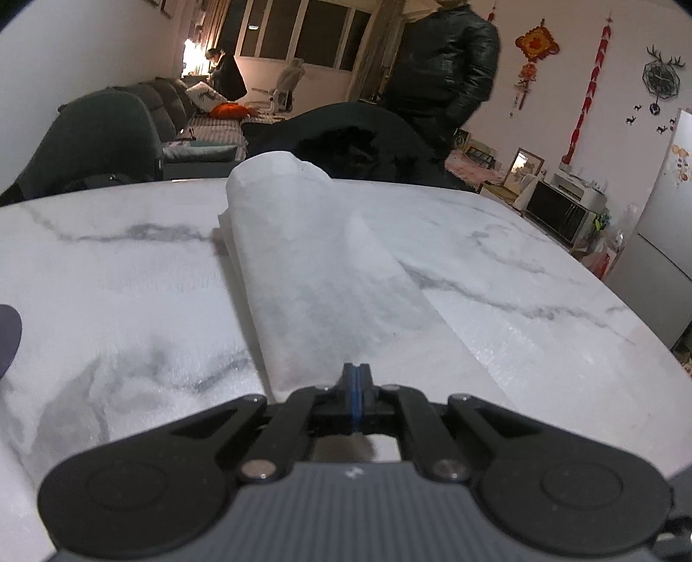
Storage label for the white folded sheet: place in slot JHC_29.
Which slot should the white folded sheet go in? Slot JHC_29
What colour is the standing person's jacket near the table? Black
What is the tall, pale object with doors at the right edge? A refrigerator
Guess how far the dark garment seen at (346, 142) is from the lens. Use a full sentence. The dark garment seen at (346, 142) has a depth from the camera of 706mm.
i need the depth for pixel (408, 421)
Use a full sentence. Measured from the camera, pixel (408, 421) is 80mm away.
Estimate the distance that separates the marble table seen at (108, 276) and pixel (100, 244). Use a full sentence. The 3D distance between the marble table seen at (108, 276) and pixel (100, 244) comes to 52mm.
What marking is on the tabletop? It has grey, marble-like veins on a white surface.
